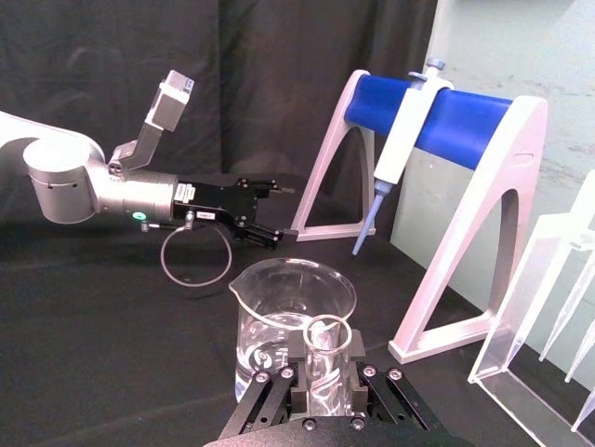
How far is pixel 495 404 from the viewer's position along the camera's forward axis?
1.165 feet

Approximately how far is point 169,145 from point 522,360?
74.8 cm

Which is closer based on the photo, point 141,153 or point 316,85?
point 141,153

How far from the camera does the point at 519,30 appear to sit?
0.69 meters

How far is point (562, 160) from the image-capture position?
0.65m

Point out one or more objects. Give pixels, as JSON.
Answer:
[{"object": "rim ring", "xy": [325, 332]}]

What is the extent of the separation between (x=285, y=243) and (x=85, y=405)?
14.30 inches

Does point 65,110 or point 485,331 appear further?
point 65,110

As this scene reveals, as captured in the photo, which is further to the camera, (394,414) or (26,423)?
(26,423)

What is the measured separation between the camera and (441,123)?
39.0cm

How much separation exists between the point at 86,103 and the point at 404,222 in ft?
2.68

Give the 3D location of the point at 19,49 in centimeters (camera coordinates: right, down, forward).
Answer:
(-49.5, -31.1, 64.9)

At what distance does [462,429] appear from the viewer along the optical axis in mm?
326

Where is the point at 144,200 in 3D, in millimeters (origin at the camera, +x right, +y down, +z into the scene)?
(-170, -26, 407)

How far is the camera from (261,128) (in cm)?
88.2

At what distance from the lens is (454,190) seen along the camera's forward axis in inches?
33.90

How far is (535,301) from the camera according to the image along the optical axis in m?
0.33

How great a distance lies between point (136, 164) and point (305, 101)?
582 millimetres
